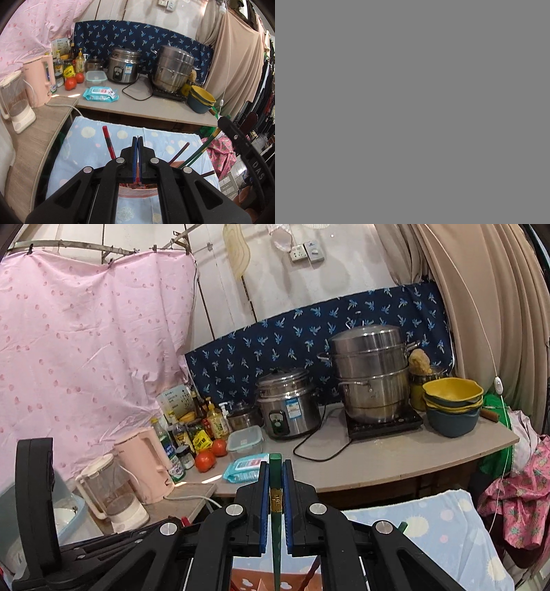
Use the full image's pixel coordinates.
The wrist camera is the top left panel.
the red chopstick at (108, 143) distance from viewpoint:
173 millimetres.
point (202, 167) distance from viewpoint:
386 millimetres.
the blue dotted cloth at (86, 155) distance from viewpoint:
322 millimetres.
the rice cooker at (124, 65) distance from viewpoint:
681 millimetres.
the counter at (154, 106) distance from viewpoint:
645 millimetres.
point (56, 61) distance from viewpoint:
551 millimetres.
